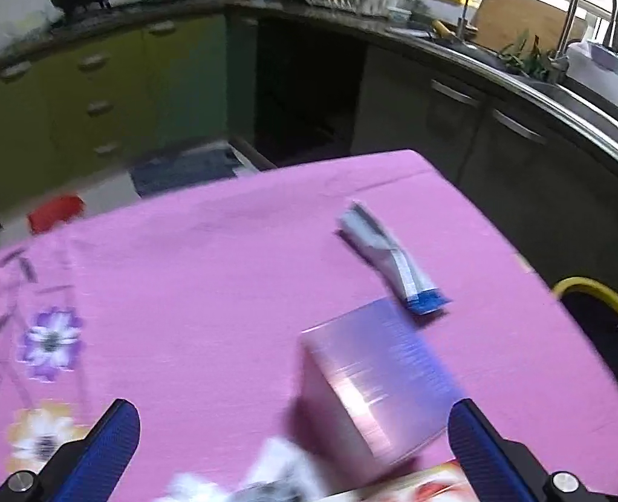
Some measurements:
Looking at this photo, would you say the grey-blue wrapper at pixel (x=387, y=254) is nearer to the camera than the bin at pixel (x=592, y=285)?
yes
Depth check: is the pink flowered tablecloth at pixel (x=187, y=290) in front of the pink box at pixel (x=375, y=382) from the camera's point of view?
no
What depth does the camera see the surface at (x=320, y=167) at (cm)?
39.6 centimetres
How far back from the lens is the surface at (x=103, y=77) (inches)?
50.8 inches
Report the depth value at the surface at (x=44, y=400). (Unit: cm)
20.0 centimetres
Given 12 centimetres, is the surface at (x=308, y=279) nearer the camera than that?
no
